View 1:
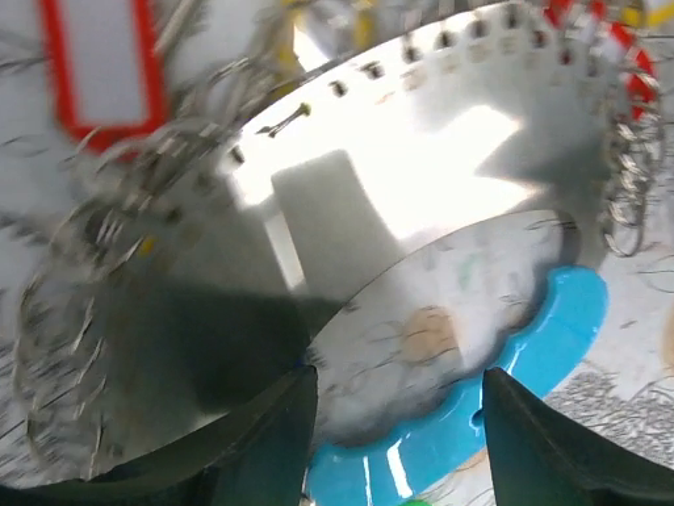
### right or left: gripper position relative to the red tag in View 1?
right

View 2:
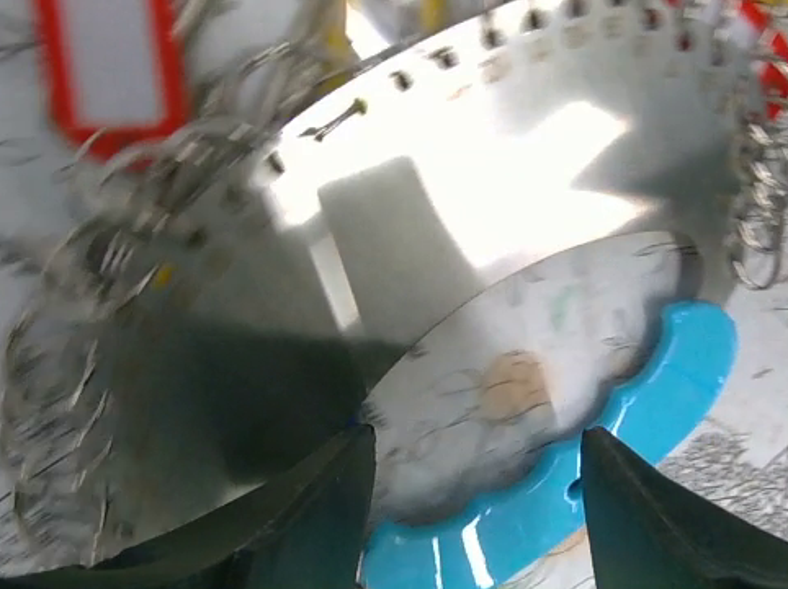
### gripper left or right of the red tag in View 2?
right

